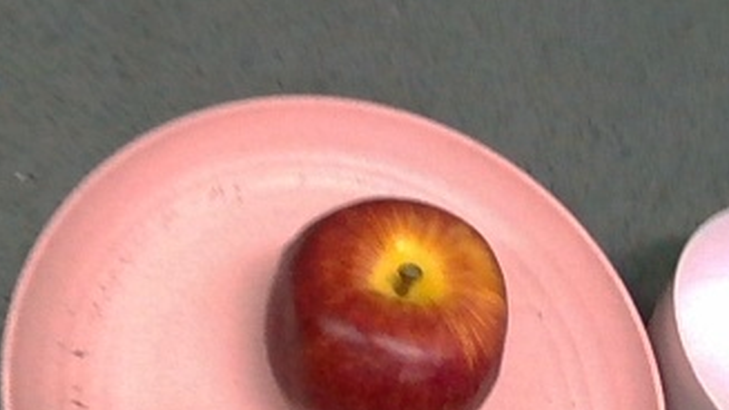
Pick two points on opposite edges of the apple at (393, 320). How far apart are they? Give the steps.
Physical size ≈ 7.3 cm
Opposite edges: (266, 320), (507, 320)
Size in the image = 507 - 266 = 241 px
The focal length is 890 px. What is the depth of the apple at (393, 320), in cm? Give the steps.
Depth = focal length × physical size / size in the image = 890 × 7.3 / 241 = 27.0 cm
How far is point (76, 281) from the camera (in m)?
0.32
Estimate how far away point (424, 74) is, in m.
0.42
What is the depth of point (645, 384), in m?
0.32
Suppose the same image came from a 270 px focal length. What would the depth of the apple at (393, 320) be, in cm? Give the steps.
Depth = focal length × physical size / size in the image = 270 × 7.3 / 241 = 8.2 cm
